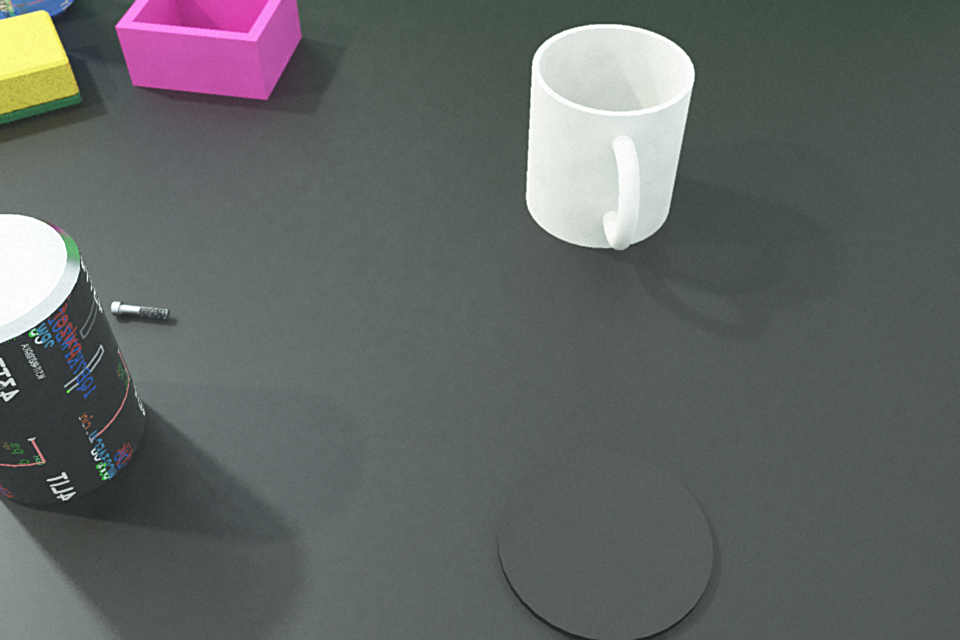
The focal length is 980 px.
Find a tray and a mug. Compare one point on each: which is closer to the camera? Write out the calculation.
Tray: at (210, 50), depth ≈ 61.8 cm
Mug: at (606, 140), depth ≈ 49.1 cm
Compare the depths: 49.1 < 61.8
Answer: mug
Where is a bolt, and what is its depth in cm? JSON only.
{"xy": [138, 310], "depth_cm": 50.4}
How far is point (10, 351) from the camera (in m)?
0.362
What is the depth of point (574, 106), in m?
0.484
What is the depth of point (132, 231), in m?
0.553
